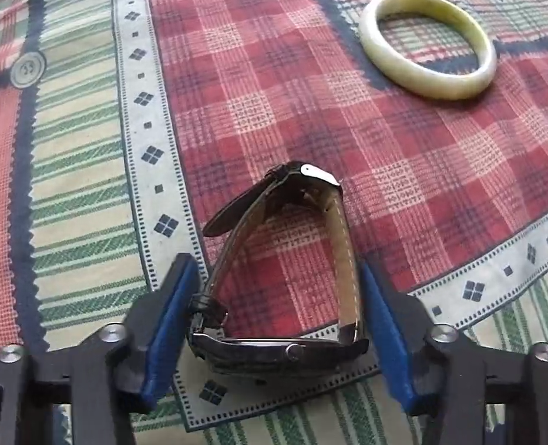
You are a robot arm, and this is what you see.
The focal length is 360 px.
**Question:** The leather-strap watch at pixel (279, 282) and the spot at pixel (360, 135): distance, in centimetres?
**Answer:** Approx. 7.0 cm.

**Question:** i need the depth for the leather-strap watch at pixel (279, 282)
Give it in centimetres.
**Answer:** Approx. 12.6 cm.

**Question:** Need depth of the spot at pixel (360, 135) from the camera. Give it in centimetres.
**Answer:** Approx. 14.6 cm.

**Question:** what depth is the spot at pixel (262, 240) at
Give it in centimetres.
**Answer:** Approx. 13.1 cm.

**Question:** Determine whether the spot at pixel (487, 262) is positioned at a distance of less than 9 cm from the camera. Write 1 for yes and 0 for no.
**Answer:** 0

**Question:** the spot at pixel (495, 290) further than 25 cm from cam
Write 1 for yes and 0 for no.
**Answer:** 0

